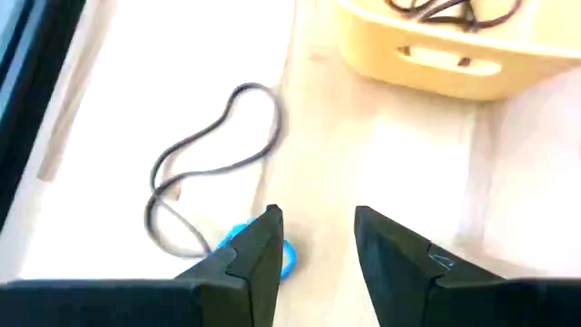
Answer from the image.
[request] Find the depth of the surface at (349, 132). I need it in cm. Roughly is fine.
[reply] 14cm
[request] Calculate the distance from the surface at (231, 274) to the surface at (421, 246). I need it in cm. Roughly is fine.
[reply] 5cm
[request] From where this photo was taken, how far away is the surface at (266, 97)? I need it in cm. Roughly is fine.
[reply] 15cm
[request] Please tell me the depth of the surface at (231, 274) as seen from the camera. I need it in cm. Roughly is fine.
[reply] 6cm
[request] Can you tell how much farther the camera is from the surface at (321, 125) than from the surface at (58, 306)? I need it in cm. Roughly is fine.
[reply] 11cm
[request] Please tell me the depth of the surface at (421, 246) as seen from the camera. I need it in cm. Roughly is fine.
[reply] 7cm
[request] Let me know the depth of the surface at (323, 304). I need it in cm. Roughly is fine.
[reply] 13cm
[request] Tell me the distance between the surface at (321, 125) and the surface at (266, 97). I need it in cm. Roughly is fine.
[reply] 3cm
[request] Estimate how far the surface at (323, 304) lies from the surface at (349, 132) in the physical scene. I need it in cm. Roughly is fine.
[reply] 8cm
